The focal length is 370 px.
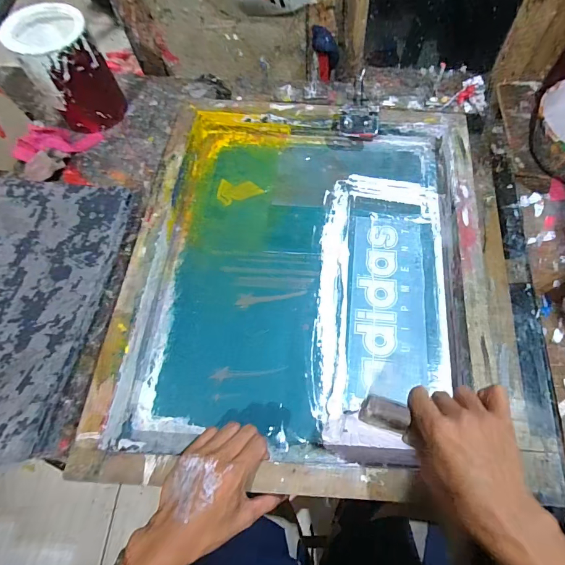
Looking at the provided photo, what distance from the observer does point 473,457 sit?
0.897ft

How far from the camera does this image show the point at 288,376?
46.4cm

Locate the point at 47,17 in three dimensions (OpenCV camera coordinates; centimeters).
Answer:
(-33.1, -37.7, 59.3)

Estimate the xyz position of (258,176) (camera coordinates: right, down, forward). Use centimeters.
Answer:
(-3.4, -16.6, 60.3)

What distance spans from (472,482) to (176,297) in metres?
0.41

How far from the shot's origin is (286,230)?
0.56 meters

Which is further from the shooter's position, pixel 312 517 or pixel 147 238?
pixel 312 517

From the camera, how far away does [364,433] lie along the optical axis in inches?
16.73

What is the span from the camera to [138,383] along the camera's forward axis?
47.2 cm

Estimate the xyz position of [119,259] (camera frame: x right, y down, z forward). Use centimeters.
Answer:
(-22.7, -3.1, 56.3)

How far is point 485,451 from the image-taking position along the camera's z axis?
276 millimetres

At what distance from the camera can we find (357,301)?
498mm

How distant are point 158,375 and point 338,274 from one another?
266 millimetres

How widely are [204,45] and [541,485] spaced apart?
86.2 cm

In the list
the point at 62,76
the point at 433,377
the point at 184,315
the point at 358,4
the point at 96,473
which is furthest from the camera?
the point at 358,4

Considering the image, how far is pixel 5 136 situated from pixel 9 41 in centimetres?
13.0

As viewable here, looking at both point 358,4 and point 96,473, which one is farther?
point 358,4

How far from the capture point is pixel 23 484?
38.62 inches

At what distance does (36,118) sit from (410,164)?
619 millimetres

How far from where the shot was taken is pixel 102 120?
65.7 cm

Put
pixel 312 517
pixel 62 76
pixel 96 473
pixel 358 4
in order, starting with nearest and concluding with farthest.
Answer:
pixel 96 473
pixel 62 76
pixel 358 4
pixel 312 517

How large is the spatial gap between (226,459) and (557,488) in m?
0.38

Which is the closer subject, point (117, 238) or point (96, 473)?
point (96, 473)
